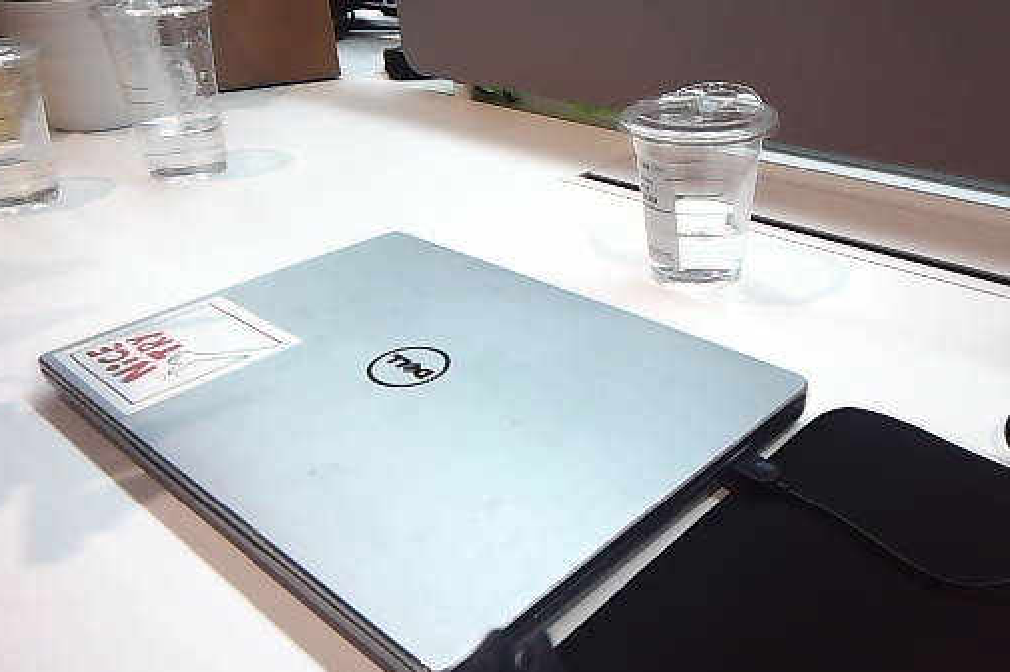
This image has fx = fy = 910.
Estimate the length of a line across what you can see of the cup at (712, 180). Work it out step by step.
Physical size ≈ 12.4 cm
Endpoints: (691, 87), (734, 279)
Apparent size = √((734 - 691)² + (279 - 87)²) = 197 px
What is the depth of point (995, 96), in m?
0.653
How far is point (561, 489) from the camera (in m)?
0.356
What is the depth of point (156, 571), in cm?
34.7
